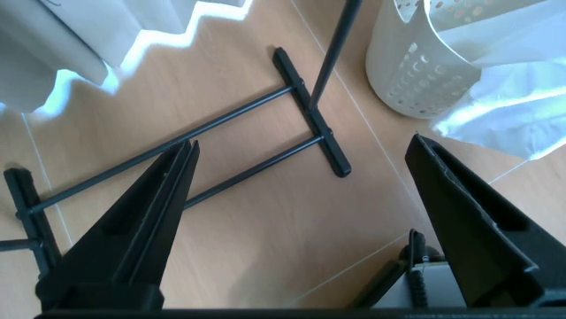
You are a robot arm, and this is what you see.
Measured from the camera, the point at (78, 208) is 744 mm away.
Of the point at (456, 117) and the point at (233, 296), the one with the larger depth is the point at (233, 296).
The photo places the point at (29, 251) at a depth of 715 mm.
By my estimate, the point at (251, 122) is 811 mm from the camera.
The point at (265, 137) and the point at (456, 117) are 461 mm apart.
